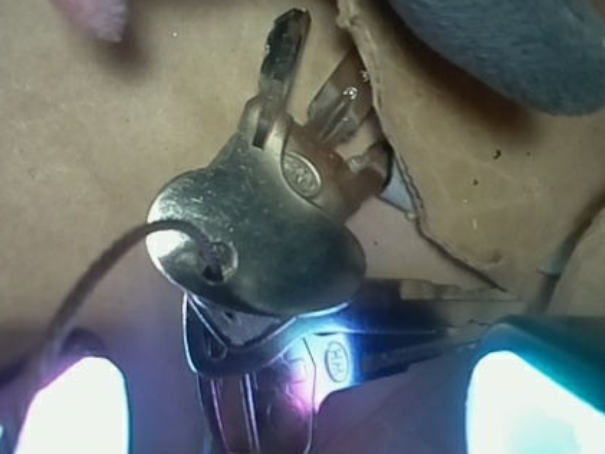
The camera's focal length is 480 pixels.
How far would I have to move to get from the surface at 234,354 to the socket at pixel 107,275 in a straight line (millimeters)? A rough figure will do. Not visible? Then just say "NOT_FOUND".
NOT_FOUND
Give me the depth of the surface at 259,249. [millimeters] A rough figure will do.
73 millimeters
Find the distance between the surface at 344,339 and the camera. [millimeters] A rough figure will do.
79 millimeters
